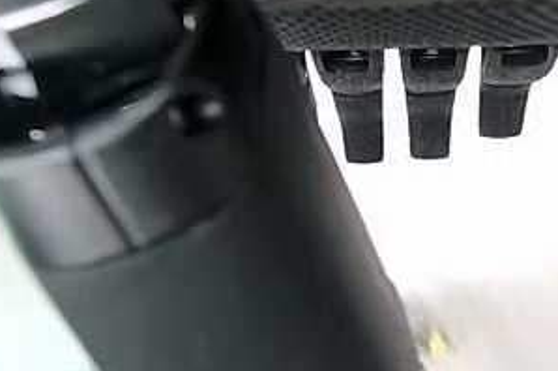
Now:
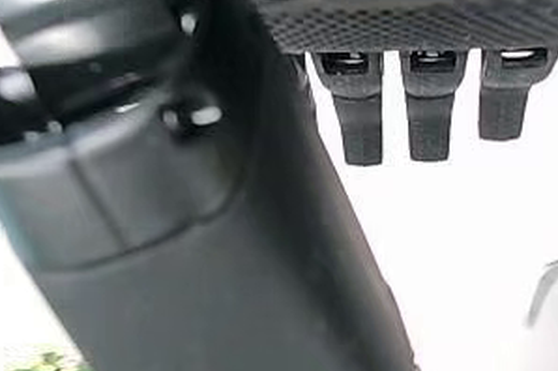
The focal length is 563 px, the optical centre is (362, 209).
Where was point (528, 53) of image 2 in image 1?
on the gripper
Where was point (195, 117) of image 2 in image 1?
moved
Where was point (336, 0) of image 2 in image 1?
on the gripper
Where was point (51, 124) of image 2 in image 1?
on the gripper
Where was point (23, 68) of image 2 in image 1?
on the gripper
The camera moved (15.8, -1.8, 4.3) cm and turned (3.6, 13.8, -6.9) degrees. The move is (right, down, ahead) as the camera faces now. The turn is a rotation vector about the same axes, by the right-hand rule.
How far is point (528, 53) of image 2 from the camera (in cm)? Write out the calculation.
Match in image 1: it moves with the camera, so can't triangulate
Estimated depth ≈ 11.4 cm
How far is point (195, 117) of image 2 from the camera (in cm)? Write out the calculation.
Match in image 1: it moved, so can't triangulate
Estimated depth ≈ 5.7 cm
